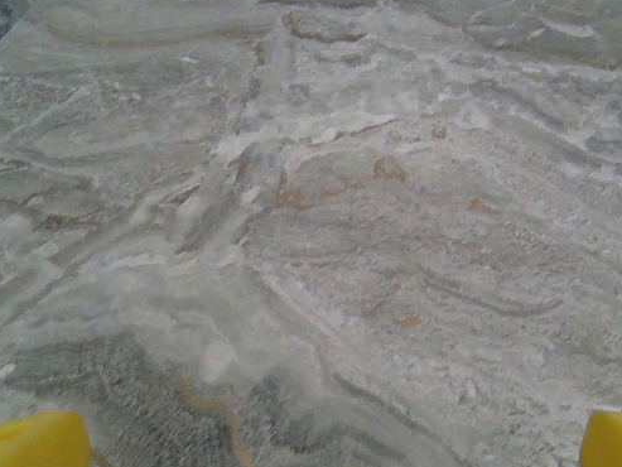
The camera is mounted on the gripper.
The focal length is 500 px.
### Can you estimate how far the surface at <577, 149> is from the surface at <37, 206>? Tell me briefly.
Measured point to point, the surface at <37, 206> and the surface at <577, 149> are 23.8cm apart.

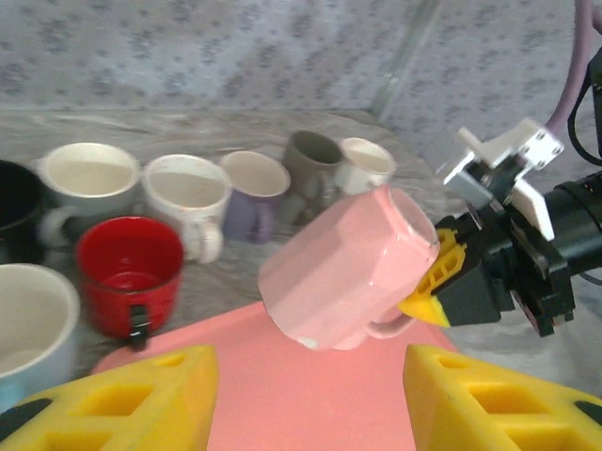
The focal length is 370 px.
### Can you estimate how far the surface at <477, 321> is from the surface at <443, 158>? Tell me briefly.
Measured point to point, the surface at <443, 158> and the surface at <477, 321> are 11.8cm apart.

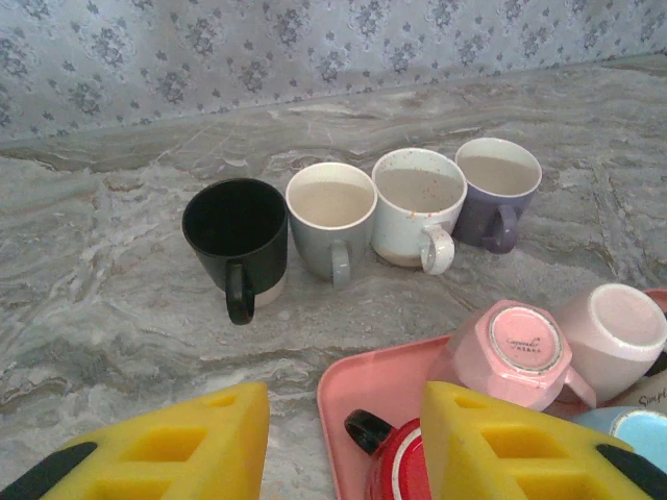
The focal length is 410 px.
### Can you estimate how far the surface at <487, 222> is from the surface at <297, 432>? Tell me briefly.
Measured point to point, the surface at <297, 432> and the surface at <487, 222> are 26.6cm apart.

